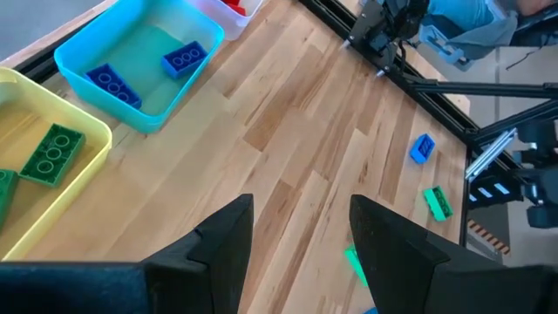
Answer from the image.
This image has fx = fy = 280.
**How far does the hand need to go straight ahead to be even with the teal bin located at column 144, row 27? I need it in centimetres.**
I'd say 36.6 centimetres.

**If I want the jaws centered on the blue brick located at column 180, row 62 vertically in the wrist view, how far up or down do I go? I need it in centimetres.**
Should be 4.9 centimetres up.

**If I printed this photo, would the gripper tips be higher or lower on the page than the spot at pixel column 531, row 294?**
The gripper tips are higher in the photo.

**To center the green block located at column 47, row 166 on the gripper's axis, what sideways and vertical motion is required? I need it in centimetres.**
It's 25.8 centimetres to the left and 5.2 centimetres down.

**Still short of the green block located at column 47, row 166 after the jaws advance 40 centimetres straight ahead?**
No

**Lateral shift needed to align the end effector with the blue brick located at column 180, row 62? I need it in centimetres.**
15.6 centimetres to the left, roughly.

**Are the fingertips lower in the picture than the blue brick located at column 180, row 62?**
Yes.

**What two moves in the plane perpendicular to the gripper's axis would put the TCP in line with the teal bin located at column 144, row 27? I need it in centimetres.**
The in-plane displacement from the gripper axis to the teal bin located at column 144, row 27 amounts to 21.7 centimetres to the left and 9.9 centimetres up.

